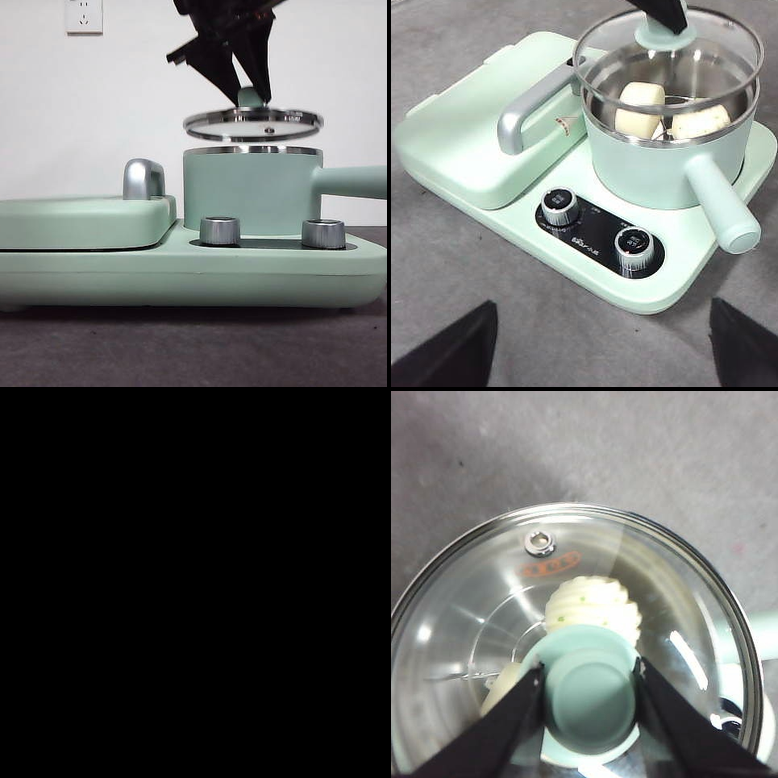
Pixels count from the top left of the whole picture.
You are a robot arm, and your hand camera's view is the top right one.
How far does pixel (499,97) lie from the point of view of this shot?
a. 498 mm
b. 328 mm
a. 498 mm
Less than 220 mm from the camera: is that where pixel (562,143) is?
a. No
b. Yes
a. No
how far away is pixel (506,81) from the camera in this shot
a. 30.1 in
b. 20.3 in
b. 20.3 in
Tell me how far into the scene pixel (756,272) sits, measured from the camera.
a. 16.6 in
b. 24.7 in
a. 16.6 in
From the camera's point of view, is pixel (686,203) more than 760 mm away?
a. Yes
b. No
b. No
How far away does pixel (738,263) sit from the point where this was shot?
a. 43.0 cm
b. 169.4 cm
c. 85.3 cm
a. 43.0 cm
